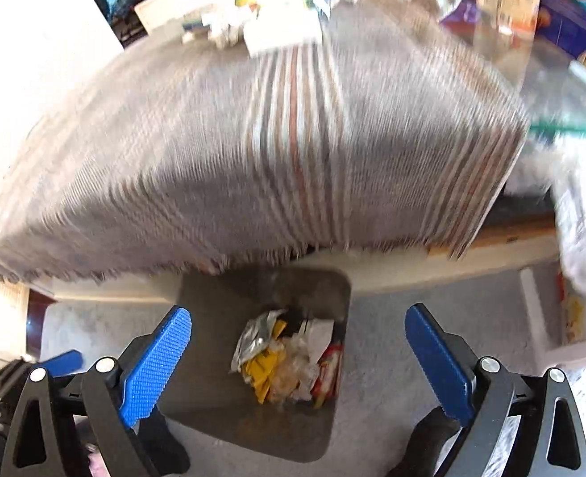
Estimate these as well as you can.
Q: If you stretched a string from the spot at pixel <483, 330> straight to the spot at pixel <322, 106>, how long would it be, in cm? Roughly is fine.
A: 46
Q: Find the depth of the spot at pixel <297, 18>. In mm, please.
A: 177
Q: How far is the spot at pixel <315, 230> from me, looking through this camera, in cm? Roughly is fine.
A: 22
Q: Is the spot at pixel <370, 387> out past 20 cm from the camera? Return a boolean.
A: True
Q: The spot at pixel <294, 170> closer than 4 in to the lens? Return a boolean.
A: False
